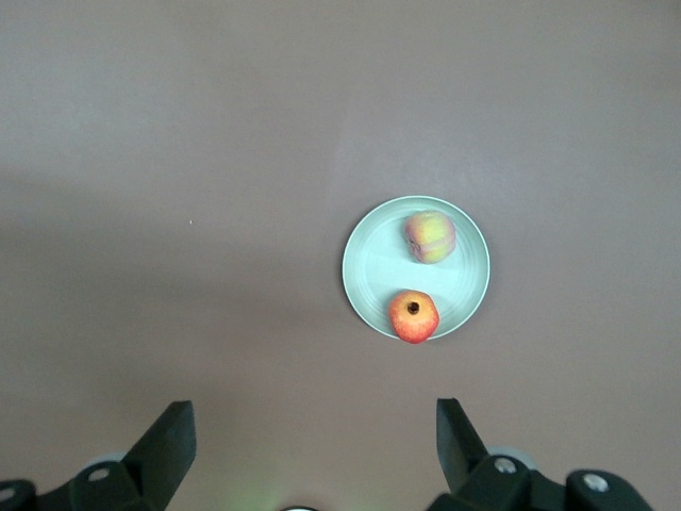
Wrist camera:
Tell me how far into the scene point (516, 213) sits, measured from the camera. [mm] Number only.

637

How far away does point (90, 494) sit from the point where this was shot? [mm] Number only.

96

What's the distance to point (418, 373) from the camera position? [mm] Number only.

676

the camera and point (72, 50) more than 300mm apart?

yes

